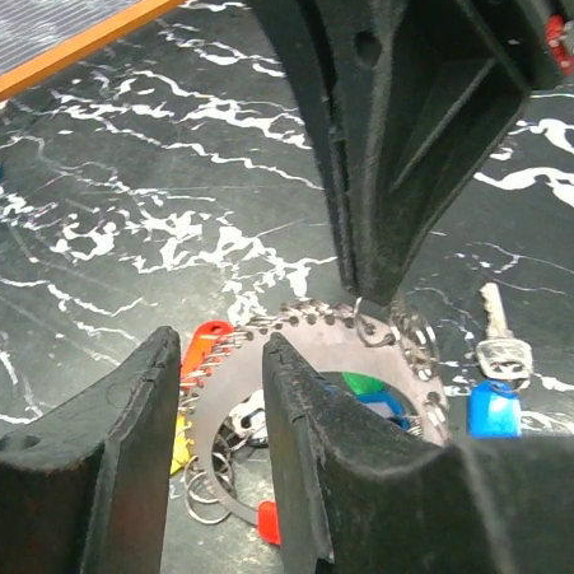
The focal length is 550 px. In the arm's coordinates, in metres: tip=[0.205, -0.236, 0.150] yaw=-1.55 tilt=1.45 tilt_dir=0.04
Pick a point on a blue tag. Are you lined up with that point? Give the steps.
Blue tag: at (494, 409)
Spot straight below the gripper: (271, 465)
Error right in the picture ≈ 0.104 m
Error up in the picture ≈ 0.019 m
Picture right, in the arm's axes = (cos(yaw), sin(yaw)) = (cos(-1.55), sin(-1.55)) = (0.021, -1.000)
Picture up, in the arm's axes = (-sin(yaw), cos(yaw)) = (1.000, 0.021)
Move = error right * picture right + error up * picture up = 0.104 * (0.021, -1.000) + 0.019 * (1.000, 0.021) = (0.021, -0.104) m
Target = tip + move = (0.205, -0.236) + (0.021, -0.104) = (0.226, -0.340) m
Distance to move = sqrt(0.021^2 + (-0.104)^2) = 0.106 m
Lined up (within 0.02 m)? 0.106 >= 0.02, so no
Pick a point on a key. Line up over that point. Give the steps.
Key: at (505, 357)
Spot straight below the gripper: (271, 465)
Error right in the picture ≈ 0.117 m
Error up in the picture ≈ 0.045 m
Picture right, in the arm's axes = (cos(yaw), sin(yaw)) = (cos(-1.55), sin(-1.55)) = (0.021, -1.000)
Picture up, in the arm's axes = (-sin(yaw), cos(yaw)) = (1.000, 0.021)
Move = error right * picture right + error up * picture up = 0.117 * (0.021, -1.000) + 0.045 * (1.000, 0.021) = (0.047, -0.116) m
Target = tip + move = (0.205, -0.236) + (0.047, -0.116) = (0.252, -0.352) m
Distance to move = sqrt(0.047^2 + (-0.116)^2) = 0.125 m
Lined up before the move (within 0.02 m)? 0.125 >= 0.02, so no
